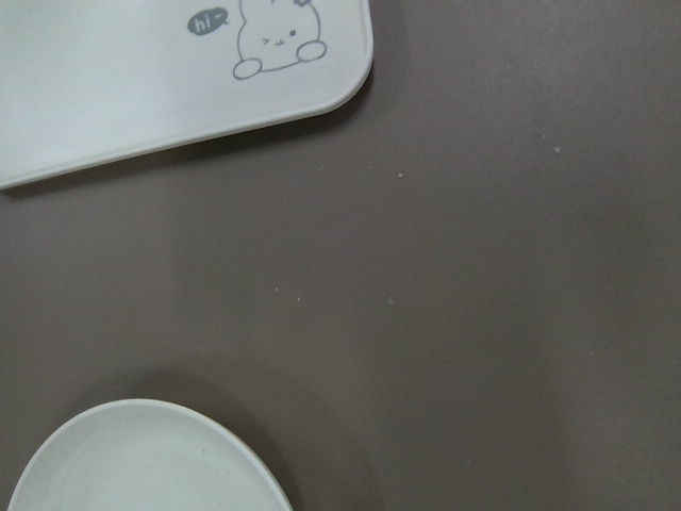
[request] How far back from the lens is the spot at pixel 247,438?
[reply] ~11.1 inches.
[request] Please tell me the depth of the spot at pixel 259,302 as seen from the camera.
[reply] ~11.3 inches.
[request] Is it more than 20 inches from the camera to the spot at pixel 140,160?
[reply] Nope.
[request] I'd like the distance from the camera to the spot at pixel 25,350.
[reply] ~13.1 inches.
[request] Roughly how far is the spot at pixel 243,280 from the spot at pixel 140,160 in the actual scene?
[reply] ~4.2 inches.
[request] Length of the straight line joining the spot at pixel 259,302 and the spot at pixel 25,350?
[reply] ~7.0 inches.
[request] what depth is the spot at pixel 103,350 at
[reply] ~12.4 inches.
